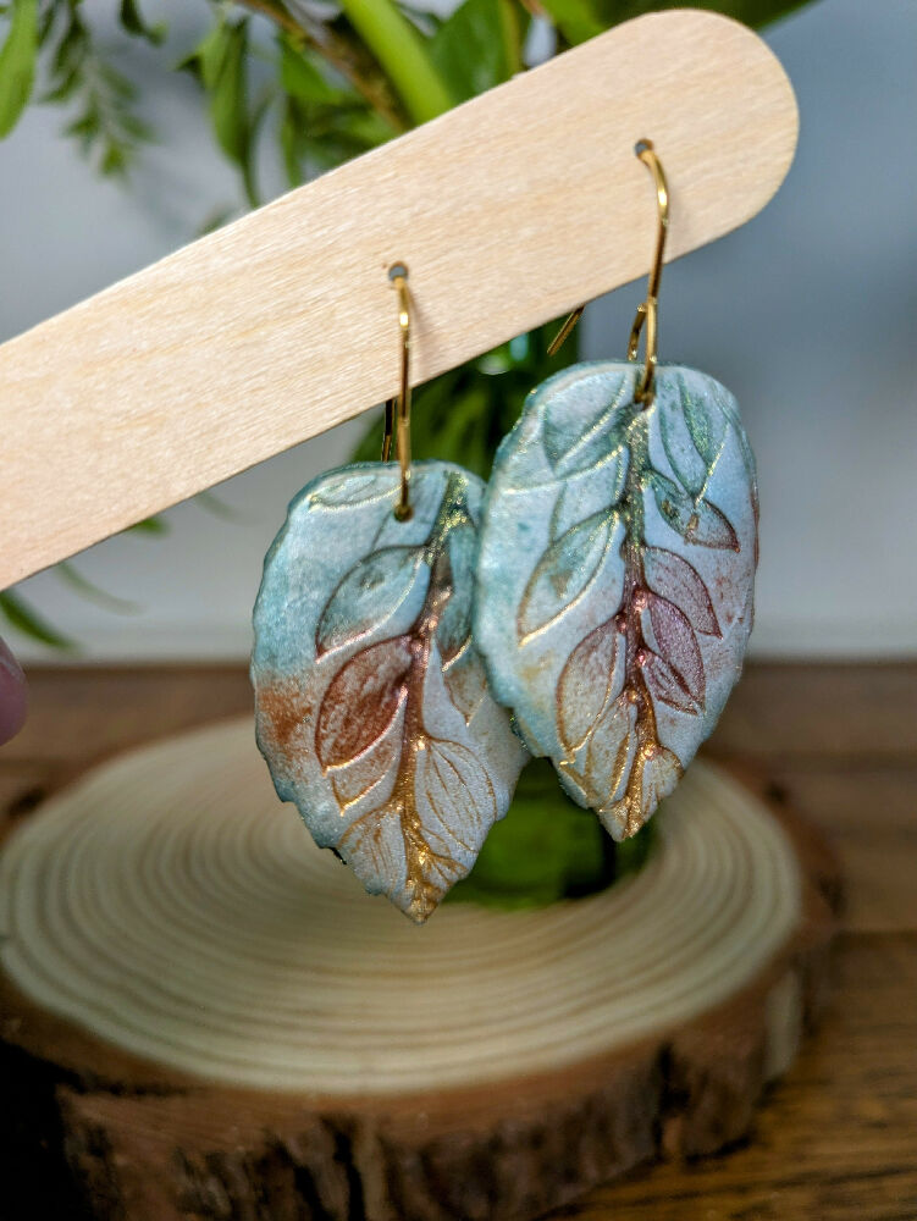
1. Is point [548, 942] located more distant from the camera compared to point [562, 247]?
Yes
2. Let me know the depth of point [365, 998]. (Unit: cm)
16.8
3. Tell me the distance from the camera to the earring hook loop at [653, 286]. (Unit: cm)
14.0
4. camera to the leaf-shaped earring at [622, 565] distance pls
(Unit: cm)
14.1
